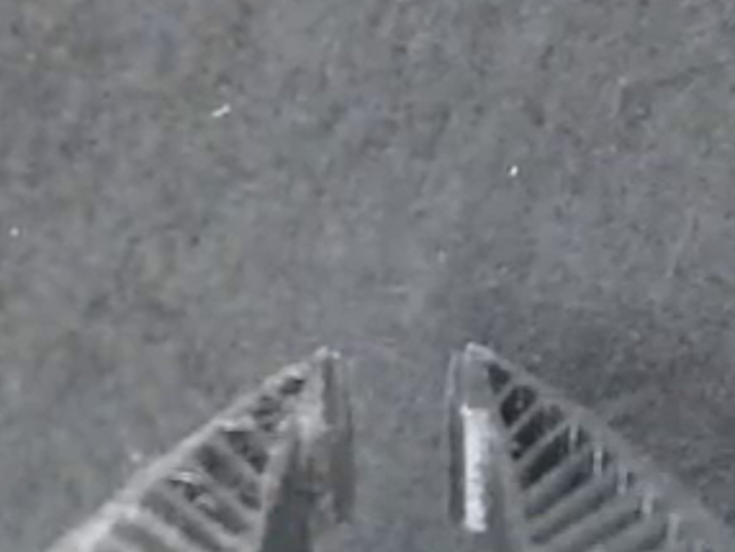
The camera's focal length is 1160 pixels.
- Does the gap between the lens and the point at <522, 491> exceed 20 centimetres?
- nope
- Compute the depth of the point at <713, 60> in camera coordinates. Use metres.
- Depth: 0.136 metres.
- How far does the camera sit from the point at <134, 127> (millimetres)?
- Depth: 145 millimetres.
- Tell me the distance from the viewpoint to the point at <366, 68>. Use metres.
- That's 0.141 metres.
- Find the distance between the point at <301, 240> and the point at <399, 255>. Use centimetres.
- About 1.2 centimetres, straight-line.
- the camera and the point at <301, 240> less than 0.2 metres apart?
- yep
